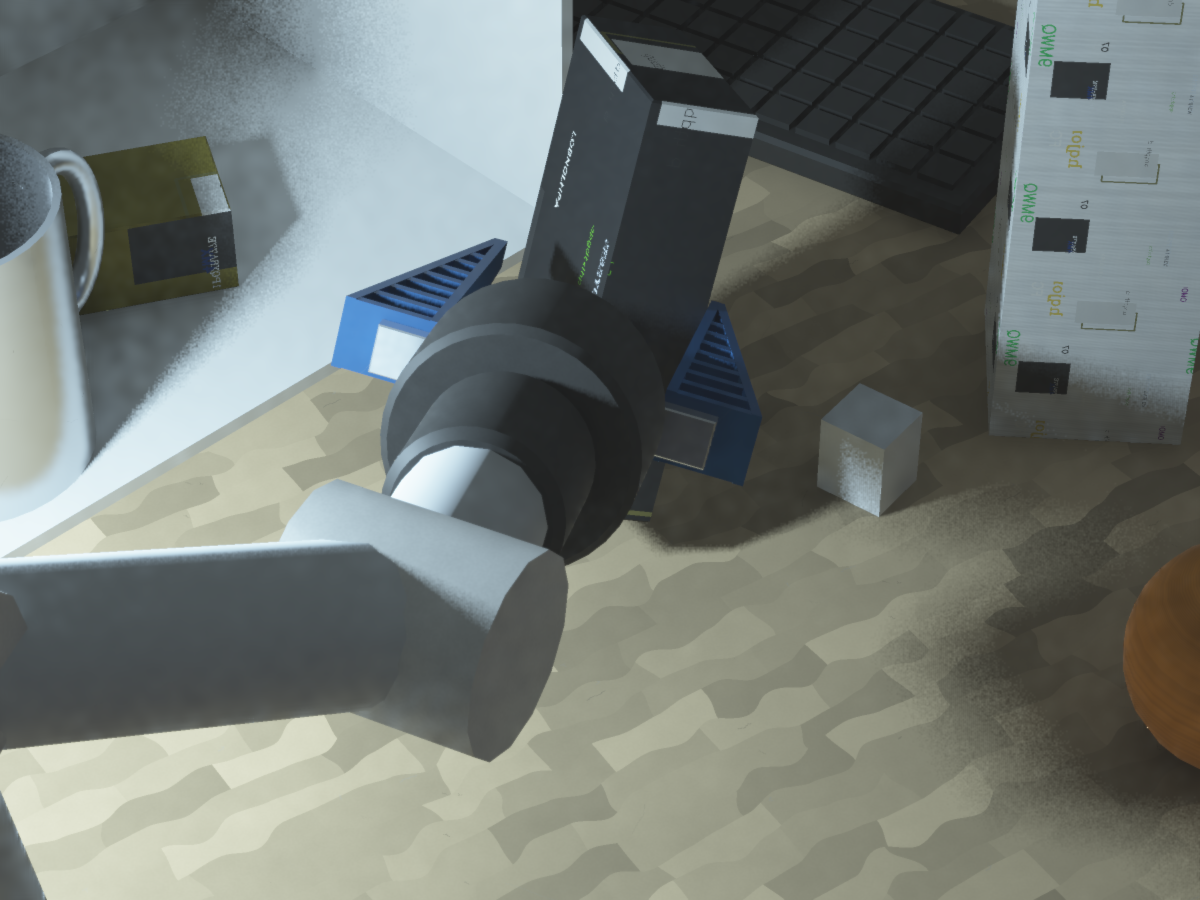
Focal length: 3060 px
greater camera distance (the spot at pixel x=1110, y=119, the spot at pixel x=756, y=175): the spot at pixel x=756, y=175
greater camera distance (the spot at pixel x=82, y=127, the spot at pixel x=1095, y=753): the spot at pixel x=82, y=127
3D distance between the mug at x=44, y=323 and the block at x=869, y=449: 29.4 centimeters
